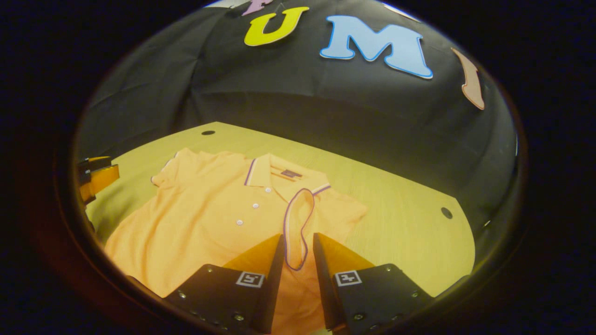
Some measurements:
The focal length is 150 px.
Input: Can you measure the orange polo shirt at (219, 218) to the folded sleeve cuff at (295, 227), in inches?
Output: It's about 4.1in.
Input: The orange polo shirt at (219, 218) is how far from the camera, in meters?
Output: About 0.172m.
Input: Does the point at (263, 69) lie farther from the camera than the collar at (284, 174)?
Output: Yes.
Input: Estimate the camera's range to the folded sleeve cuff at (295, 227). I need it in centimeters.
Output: Looks like 18.1cm.
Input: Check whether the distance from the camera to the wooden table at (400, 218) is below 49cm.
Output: Yes.
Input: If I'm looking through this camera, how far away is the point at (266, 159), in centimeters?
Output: Depth: 34.1cm.
